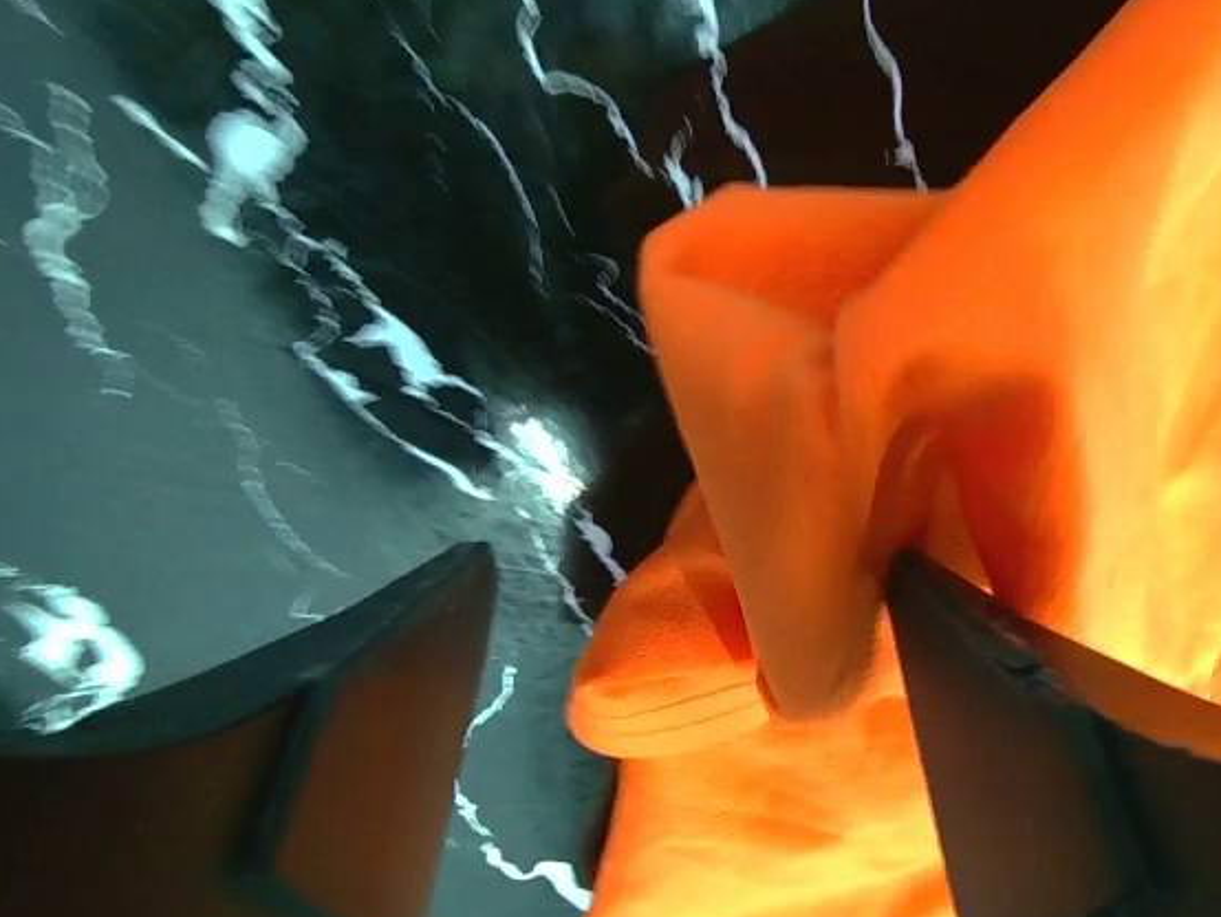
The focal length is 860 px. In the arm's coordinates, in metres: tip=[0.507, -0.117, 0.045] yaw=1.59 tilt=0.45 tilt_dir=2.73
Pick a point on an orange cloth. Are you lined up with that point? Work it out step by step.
Orange cloth: at (1098, 375)
Where the gripper would land: (684, 548)
Gap right in the image: about 0.054 m
Gap up in the image: about 0.041 m
Image right, in the arm's axes = (cos(yaw), sin(yaw)) = (cos(1.59), sin(1.59)) = (-0.019, 1.000)
Image up, in the arm's axes = (-sin(yaw), cos(yaw)) = (-1.000, -0.019)
Move = gap right * image right + gap up * image up = 0.054 * (-0.019, 1.000) + 0.041 * (-1.000, -0.019) = (-0.042, 0.053) m
New position = tip + move = (0.507, -0.117) + (-0.042, 0.053) = (0.465, -0.064) m
Length of the move = sqrt((-0.042)^2 + 0.053^2) = 0.068 m
Lined up (within 0.02 m)? 0.068 >= 0.02, so no
